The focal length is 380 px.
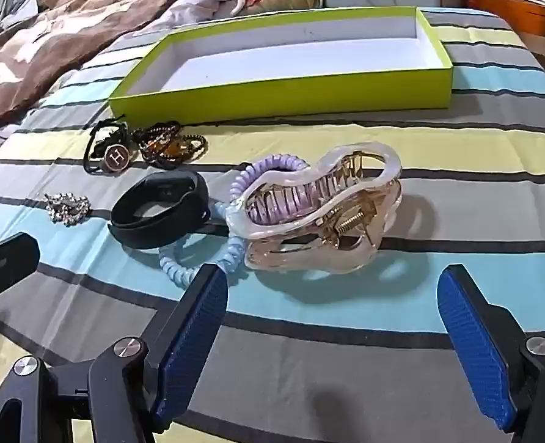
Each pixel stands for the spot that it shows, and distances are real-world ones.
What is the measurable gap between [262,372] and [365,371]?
4.2 cm

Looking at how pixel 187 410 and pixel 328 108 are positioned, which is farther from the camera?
pixel 328 108

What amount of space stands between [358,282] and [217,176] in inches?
4.70

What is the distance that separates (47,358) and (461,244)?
0.23 metres

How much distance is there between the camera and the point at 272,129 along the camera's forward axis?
26.5cm

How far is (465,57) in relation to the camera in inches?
11.42

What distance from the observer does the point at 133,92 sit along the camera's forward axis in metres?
0.32

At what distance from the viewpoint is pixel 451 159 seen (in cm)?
20.8

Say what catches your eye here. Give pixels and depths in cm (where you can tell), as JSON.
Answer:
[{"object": "purple spiral tie", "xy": [264, 165]}, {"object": "black wristband", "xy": [162, 209]}, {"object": "blue spiral tie", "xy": [204, 258]}, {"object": "rhinestone clip", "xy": [68, 207], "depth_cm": 25.0}, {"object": "round charm", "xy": [113, 148], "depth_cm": 26.6}, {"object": "empty lime-green tray", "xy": [284, 96], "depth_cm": 25.7}]

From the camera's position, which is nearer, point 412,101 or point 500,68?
point 412,101

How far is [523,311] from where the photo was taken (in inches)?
5.37

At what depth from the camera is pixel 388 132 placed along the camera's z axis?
9.34 inches

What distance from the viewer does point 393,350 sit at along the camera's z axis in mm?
144

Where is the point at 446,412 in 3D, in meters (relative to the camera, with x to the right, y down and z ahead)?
(0.063, 0.076, 0.120)

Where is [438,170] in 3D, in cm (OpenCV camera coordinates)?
(9.7, -2.9, 20.5)

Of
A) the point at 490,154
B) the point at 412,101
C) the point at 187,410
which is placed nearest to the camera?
the point at 187,410

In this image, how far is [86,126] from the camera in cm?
33.6

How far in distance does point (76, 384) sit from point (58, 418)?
11 millimetres
